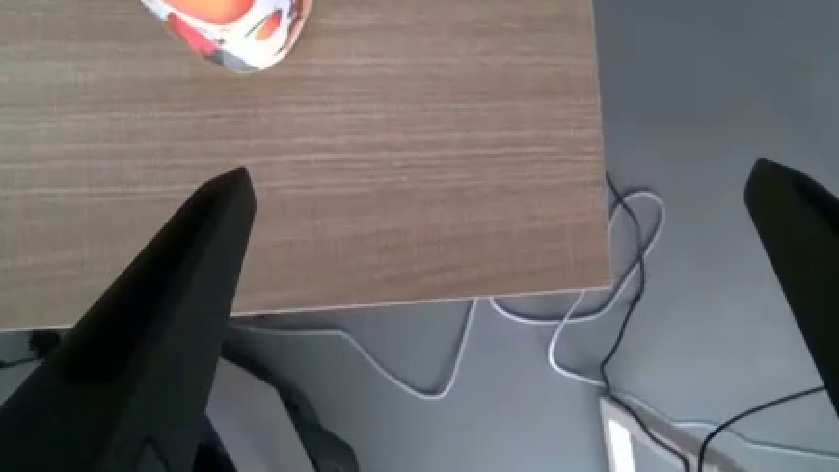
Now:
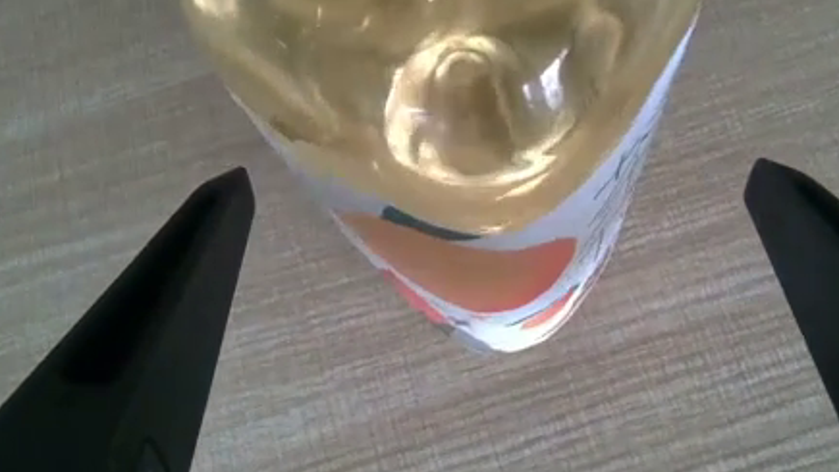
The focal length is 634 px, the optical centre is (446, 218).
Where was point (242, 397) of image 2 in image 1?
[35, 44]
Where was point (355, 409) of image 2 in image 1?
[111, 70]
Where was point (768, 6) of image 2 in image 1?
out of view
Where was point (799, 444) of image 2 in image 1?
[366, 154]
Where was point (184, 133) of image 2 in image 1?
out of view
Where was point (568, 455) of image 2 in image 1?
[235, 128]
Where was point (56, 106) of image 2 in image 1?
out of view
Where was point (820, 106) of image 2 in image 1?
out of view
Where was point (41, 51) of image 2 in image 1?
out of view
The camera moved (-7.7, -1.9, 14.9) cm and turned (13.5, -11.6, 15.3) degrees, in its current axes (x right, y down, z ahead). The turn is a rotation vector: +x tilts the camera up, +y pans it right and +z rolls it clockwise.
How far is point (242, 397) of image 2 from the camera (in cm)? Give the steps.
Same point in image 1: (35, 44)
Lens distortion: small
With the camera's turn undone = (35, 44) rotated by (-13.5, 11.6, -15.3) degrees = (194, 290)
Disparity in y = 290 - 397 = -107 px
Pixels from centre = 290 - 218 = 72 px
Depth = (focal length · move down - pixels from centre · move ahead) / disparity = (634 · (-1.9) - 72 · 14.9) / (-107) = (-1204.6 - 1072.8) / (-107) = -2277.4 / (-107) = 21.3 cm
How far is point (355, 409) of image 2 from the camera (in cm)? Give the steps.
Same point in image 1: (111, 70)
Lens distortion: small
With the camera's turn undone = (111, 70) rotated by (-13.5, 11.6, -15.3) degrees = (258, 295)
Disparity in y = 295 - 409 = -114 px
Pixels from centre = 295 - 218 = 77 px
Depth = (focal length · move down - pixels from centre · move ahead) / disparity = (634 · (-1.9) - 77 · 14.9) / (-114) = (-1204.6 - 1147.3) / (-114) = -2351.9 / (-114) = 20.6 cm
